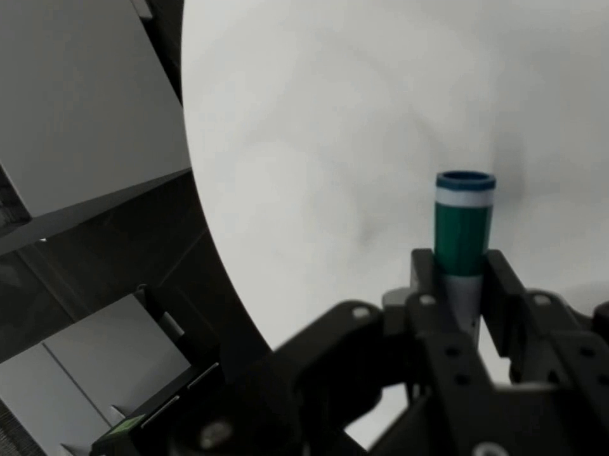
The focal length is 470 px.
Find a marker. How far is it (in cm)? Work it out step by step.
Position in the image: (464, 187)
Endpoints: (435, 252), (484, 258)
Size in pixels = √((484 - 435)² + (258 - 252)²) = 49 px
Real size ≈ 1.6 cm
Depth = focal length · real size / size in pixels = 470 · 1.6 / 49 = 15.3 cm
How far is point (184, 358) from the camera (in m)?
1.493
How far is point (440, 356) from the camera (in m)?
0.095
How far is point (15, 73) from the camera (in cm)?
83.9
